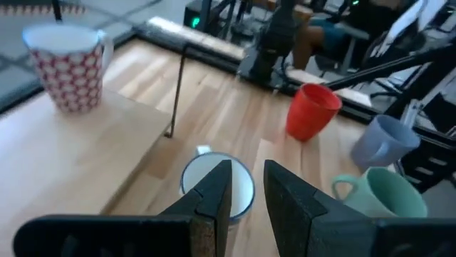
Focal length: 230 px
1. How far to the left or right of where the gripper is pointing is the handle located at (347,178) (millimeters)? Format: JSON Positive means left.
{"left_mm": -168}
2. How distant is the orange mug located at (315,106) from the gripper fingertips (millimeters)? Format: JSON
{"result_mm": 372}
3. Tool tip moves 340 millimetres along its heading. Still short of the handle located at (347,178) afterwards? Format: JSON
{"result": false}
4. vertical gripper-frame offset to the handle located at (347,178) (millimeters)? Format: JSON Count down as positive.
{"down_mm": 132}
